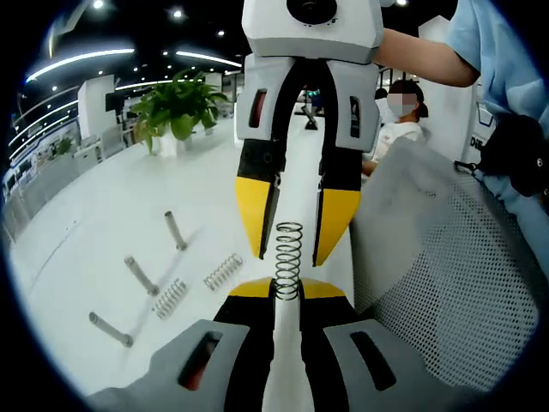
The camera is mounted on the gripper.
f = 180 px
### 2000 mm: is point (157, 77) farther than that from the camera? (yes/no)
Yes.

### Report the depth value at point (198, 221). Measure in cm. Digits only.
27.1

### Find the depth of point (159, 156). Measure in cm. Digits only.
57.4

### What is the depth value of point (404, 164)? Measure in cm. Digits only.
21.1

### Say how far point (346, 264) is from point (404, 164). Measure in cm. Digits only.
16.1

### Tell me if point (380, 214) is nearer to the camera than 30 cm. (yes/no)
Yes.

